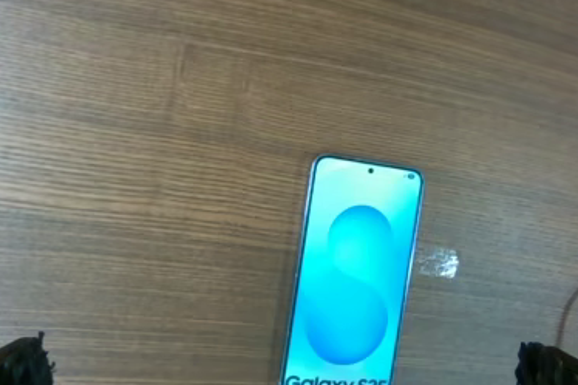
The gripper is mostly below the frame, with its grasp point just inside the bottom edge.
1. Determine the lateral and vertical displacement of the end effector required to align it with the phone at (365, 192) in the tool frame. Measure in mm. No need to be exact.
Right: 43 mm, down: 58 mm.
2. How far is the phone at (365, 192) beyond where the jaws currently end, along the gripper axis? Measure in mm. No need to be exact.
193 mm.
